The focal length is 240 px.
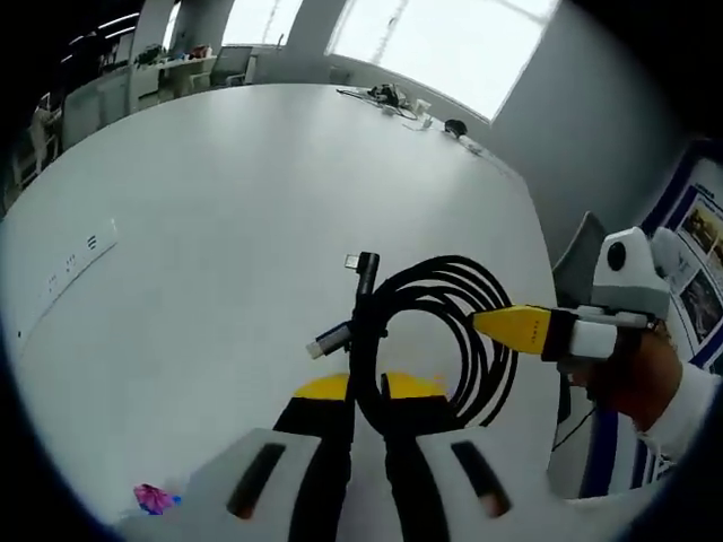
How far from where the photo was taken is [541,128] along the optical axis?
3.925 feet

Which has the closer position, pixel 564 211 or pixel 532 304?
pixel 532 304

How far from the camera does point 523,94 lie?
112.3 centimetres

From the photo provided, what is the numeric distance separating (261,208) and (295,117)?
0.38 m

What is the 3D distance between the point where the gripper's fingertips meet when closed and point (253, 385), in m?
0.09

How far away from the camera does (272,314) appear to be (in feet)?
0.60

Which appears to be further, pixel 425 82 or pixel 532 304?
pixel 425 82

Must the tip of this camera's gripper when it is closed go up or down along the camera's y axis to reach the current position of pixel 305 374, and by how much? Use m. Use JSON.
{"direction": "down", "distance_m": 0.030}

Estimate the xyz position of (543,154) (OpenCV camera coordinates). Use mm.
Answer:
(1341, -873, 1296)

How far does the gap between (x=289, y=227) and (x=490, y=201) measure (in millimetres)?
527

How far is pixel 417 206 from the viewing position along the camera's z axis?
377 millimetres

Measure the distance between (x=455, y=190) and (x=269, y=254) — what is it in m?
0.43

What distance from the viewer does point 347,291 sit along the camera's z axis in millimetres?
225

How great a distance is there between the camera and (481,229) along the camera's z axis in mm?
419

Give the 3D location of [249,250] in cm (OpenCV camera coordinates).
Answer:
(-11.8, -1.8, 21.3)

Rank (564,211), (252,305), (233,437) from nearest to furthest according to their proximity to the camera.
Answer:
(233,437) < (252,305) < (564,211)

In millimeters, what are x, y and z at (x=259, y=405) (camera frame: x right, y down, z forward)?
(-78, 98, 135)

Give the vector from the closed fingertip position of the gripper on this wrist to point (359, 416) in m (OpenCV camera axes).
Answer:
(-0.004, 0.061, 0.031)

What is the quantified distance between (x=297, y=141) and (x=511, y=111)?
69.59 inches

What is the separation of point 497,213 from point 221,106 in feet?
2.52

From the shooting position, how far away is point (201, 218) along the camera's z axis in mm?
213

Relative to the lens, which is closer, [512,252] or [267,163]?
[267,163]

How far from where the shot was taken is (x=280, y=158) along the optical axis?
0.34 meters

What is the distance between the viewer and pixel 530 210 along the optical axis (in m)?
0.71

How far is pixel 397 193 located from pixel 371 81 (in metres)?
2.04

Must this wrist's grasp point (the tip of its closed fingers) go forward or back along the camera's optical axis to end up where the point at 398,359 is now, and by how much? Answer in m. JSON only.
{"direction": "forward", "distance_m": 0.074}

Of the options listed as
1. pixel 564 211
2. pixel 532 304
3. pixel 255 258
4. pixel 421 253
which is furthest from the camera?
pixel 564 211
